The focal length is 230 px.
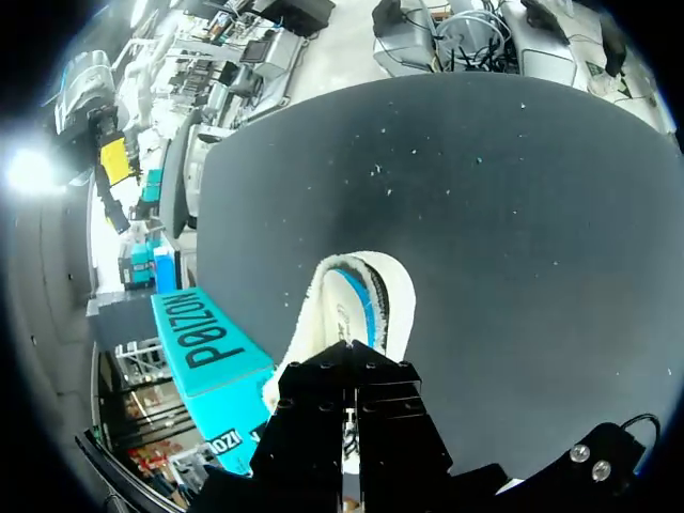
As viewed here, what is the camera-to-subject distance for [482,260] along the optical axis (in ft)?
0.460

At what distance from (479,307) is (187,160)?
4.111ft

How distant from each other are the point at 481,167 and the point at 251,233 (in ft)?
1.012

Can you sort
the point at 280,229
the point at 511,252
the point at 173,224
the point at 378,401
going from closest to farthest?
the point at 378,401
the point at 511,252
the point at 280,229
the point at 173,224

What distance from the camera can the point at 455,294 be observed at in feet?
0.508

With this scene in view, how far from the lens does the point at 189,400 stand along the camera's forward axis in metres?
0.200

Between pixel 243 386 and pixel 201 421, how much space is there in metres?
0.094

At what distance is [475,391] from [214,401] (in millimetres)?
320

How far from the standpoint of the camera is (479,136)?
12.7cm

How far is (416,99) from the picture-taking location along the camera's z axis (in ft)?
0.497

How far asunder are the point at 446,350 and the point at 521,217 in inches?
4.59

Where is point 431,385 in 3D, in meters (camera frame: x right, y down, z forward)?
(0.074, 0.110, 0.171)

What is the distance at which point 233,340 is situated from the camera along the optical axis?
13.68 inches

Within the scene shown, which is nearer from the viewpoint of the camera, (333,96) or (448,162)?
(448,162)

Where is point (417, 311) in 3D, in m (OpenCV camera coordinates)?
(0.056, 0.040, 0.175)

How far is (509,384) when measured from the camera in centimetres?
12.7

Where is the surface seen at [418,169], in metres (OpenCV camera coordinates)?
(0.055, -0.074, 0.162)

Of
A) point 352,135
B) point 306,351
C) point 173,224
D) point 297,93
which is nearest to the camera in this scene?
point 306,351

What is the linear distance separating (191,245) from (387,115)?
134.7 centimetres

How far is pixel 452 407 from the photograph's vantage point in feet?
0.520

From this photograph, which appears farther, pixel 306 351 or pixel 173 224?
pixel 173 224

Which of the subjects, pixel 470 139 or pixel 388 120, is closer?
pixel 470 139

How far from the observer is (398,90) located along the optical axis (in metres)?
0.160
